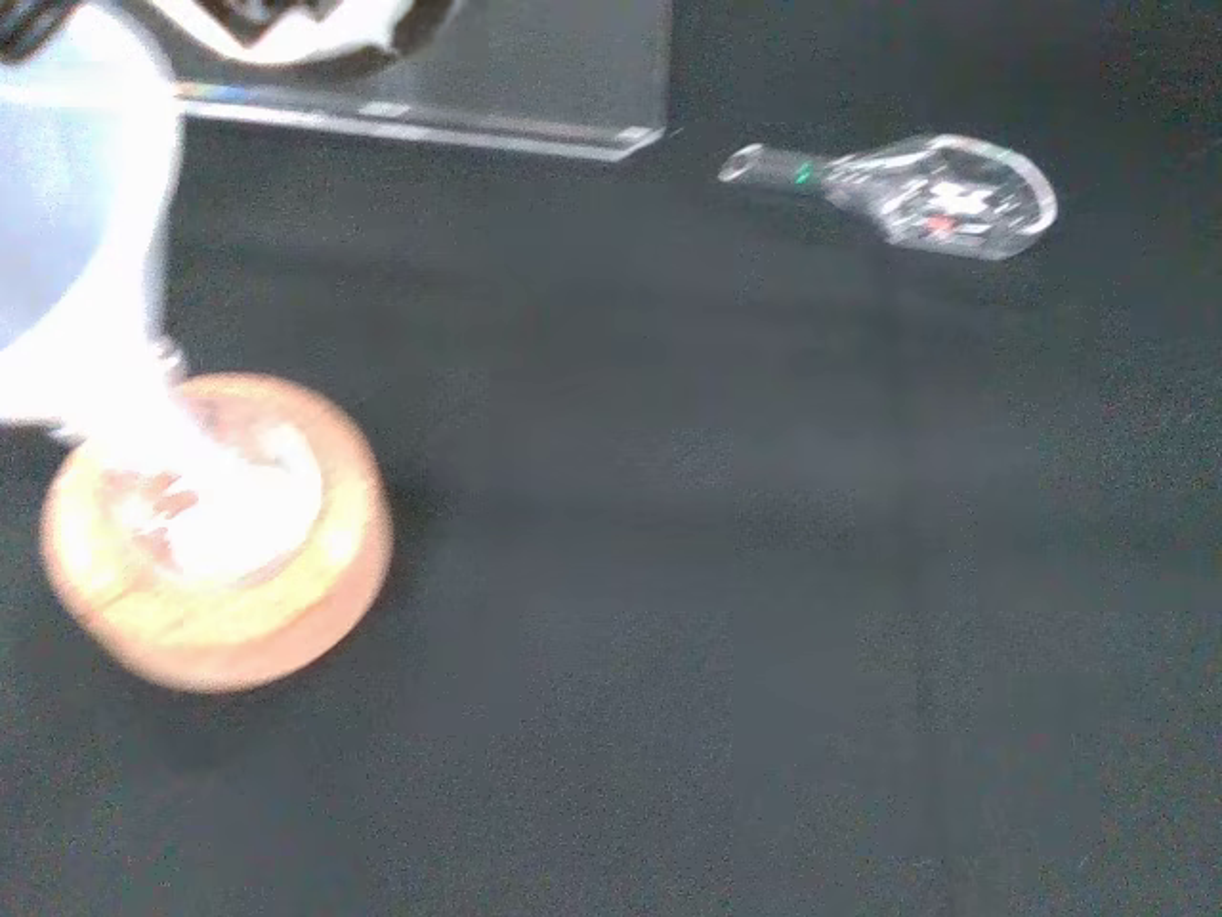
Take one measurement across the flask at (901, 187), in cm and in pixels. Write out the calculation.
Physical span: about 11.3 cm
Edge pixels: (724, 162), (1057, 210)
Span in the image = sqrt((1057 - 724)^2 + (210 - 162)^2) = 336 px
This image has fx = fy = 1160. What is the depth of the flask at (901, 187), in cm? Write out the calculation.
Depth = focal length * physical span / span in the image = 1160 * 11.3 / 336 = 39.0 cm
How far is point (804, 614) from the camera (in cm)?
32.8
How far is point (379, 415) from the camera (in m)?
0.35
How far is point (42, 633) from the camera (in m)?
0.31
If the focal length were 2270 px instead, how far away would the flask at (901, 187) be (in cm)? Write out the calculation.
Depth = focal length * physical span / span in the image = 2270 * 11.3 / 336 = 76.3 cm
